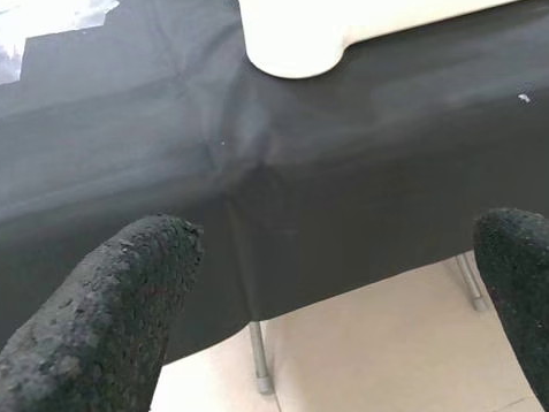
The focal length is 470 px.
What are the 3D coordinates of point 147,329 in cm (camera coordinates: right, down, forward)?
(-2.0, 2.0, 7.6)

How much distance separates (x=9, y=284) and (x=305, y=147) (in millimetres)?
167

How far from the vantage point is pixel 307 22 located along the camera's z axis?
9.61 inches

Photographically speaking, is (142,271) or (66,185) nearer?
(142,271)

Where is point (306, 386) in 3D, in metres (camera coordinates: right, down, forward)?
(0.059, 0.321, 0.846)

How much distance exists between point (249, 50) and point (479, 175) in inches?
6.07

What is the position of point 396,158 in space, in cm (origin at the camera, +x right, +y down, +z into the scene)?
(6.6, -2.6, 24.9)

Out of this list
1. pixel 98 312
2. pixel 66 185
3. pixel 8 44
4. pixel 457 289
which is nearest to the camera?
pixel 98 312

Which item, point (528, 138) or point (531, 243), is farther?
point (528, 138)

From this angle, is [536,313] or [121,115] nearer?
[536,313]

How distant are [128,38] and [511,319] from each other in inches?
11.53

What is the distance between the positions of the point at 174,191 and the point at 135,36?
13.1 cm

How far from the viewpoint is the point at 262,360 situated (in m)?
0.868

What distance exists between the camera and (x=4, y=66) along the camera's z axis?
29.5 centimetres

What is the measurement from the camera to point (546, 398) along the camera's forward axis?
7.5 centimetres

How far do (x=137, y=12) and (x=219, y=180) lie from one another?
0.531 feet

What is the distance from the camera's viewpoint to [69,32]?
0.314 metres

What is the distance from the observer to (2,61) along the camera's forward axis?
0.298 metres

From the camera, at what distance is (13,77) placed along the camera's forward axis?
28.8cm

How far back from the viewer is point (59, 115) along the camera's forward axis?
0.879ft

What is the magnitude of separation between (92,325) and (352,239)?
0.233m

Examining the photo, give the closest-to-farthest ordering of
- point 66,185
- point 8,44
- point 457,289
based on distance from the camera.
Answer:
1. point 66,185
2. point 8,44
3. point 457,289

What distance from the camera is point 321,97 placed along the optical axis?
0.833 ft
